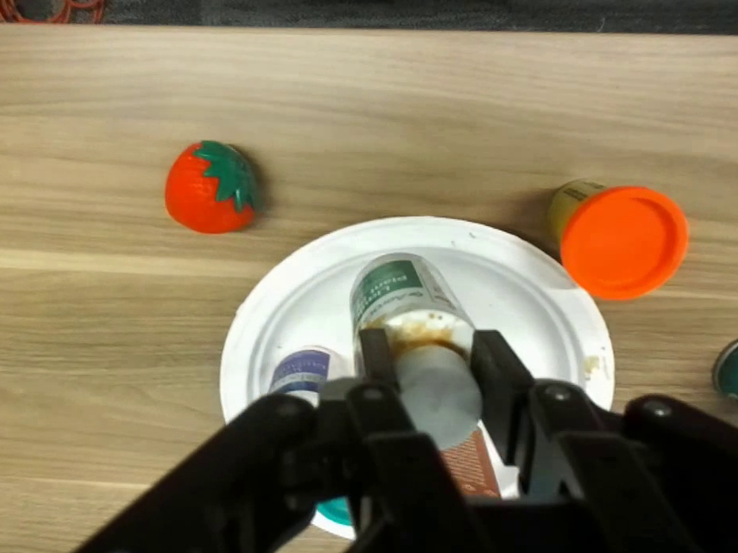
how wide is the orange lid, more than 0.023 meters? Answer: yep
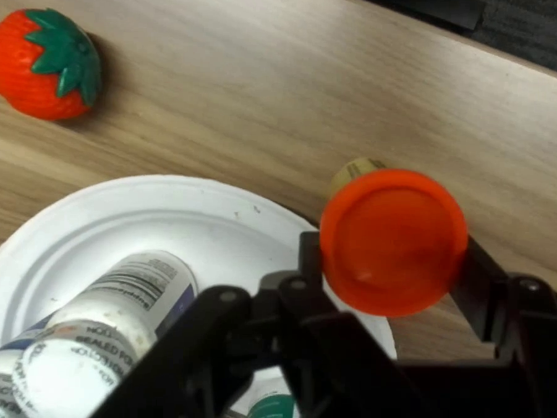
how wide is the red-lidded tub, more than 0.038 meters? Answer: yep
